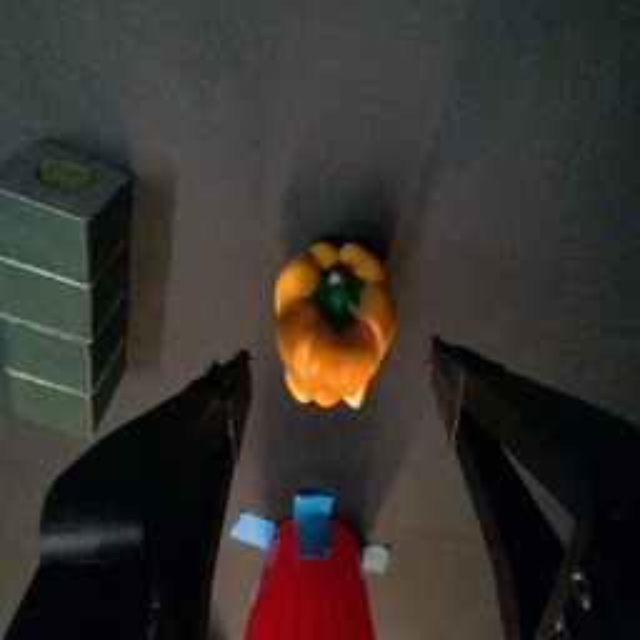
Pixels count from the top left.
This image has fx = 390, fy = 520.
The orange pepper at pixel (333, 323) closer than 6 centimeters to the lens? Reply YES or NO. NO
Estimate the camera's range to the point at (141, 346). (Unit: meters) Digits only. 0.201
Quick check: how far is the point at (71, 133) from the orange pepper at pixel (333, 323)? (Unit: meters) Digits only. 0.120
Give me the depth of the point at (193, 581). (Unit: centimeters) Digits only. 9.9
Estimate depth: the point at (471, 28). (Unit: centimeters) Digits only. 13.5
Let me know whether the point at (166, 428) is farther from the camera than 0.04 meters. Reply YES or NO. YES
